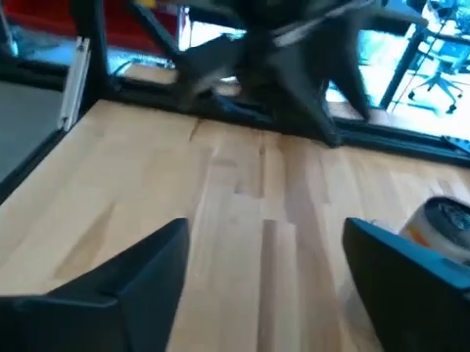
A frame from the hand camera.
Q: whats the distance gripper tips -> the can at <446, 226>
A. 19.3 centimeters B. 9.0 centimeters
A: A
